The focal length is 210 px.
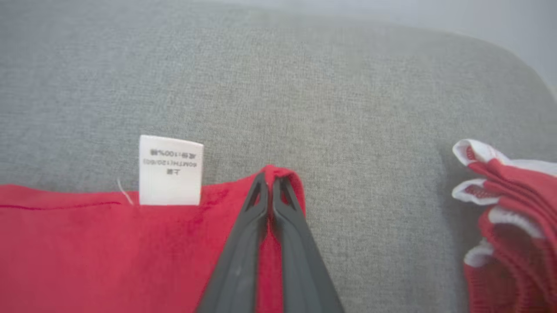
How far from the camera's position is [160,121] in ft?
0.40

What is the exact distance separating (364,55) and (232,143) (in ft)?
0.37

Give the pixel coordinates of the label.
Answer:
[170, 171]

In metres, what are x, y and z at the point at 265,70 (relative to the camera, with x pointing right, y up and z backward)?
(-0.008, 0.066, -0.139)

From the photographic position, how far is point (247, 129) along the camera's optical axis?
4.84 inches

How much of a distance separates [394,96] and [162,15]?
173 mm

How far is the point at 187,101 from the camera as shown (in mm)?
127

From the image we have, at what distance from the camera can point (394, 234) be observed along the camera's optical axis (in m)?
0.11

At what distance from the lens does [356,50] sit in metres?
0.15

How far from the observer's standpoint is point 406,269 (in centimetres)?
10.3

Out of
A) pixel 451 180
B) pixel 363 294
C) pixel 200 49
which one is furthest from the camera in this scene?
pixel 200 49

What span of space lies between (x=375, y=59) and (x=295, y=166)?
0.335 feet

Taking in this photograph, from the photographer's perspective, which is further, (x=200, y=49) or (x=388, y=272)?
(x=200, y=49)

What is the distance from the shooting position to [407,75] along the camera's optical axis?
14.6 centimetres

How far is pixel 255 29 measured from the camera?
154 millimetres

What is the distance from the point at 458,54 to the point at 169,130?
21.6 centimetres

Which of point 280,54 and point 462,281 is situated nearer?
point 462,281

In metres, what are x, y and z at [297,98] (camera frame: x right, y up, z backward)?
(0.012, 0.046, -0.133)
